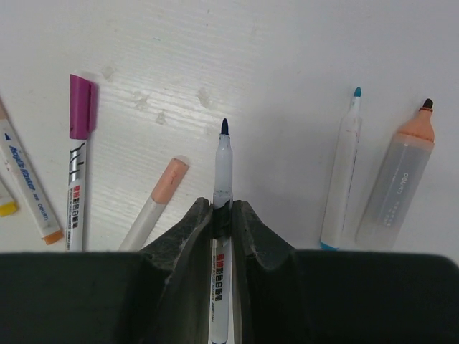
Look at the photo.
[request] How long is the magenta cap please in meters? Number only.
[reply] 0.039
[request] What's the length of the vector from the magenta cap at pixel (83,89) to the peach-capped pen at pixel (171,178) in meters? Number only.
[reply] 0.081
